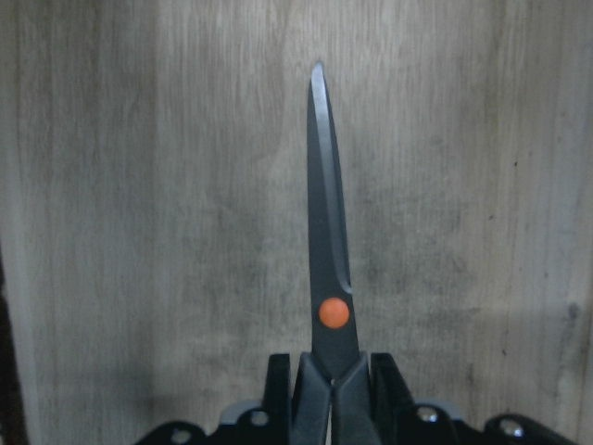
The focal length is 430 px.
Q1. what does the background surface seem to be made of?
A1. wood

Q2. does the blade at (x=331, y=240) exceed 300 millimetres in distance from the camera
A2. No

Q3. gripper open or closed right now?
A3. looks closed

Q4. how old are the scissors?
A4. can't tell from a photo

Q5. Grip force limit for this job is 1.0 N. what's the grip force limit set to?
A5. The grip force limit is 1.0 N.

